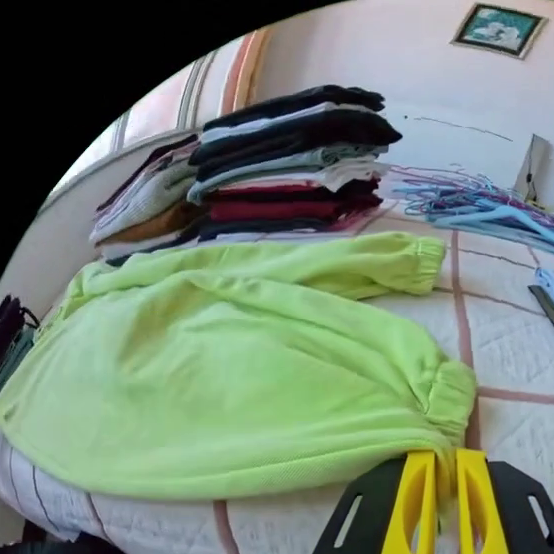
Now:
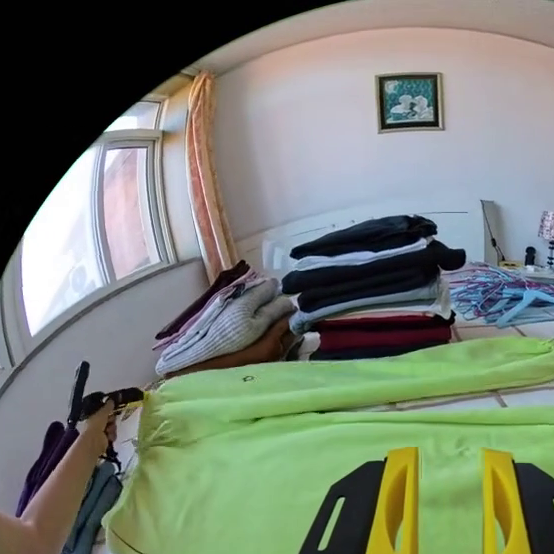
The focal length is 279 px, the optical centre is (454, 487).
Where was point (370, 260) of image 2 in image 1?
[263, 127]
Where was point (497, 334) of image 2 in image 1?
[420, 230]
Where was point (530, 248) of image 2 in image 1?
out of view
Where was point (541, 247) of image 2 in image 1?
out of view
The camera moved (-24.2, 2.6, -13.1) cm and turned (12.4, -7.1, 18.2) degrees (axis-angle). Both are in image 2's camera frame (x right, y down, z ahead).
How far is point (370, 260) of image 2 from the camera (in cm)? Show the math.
Same point in image 1: (263, 127)
Lens distortion: too large to triangulate
Depth by eye ~ 37.0 cm
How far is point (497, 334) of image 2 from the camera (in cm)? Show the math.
Same point in image 1: (420, 230)
Lens distortion: too large to triangulate
Depth by eye ~ 61.3 cm
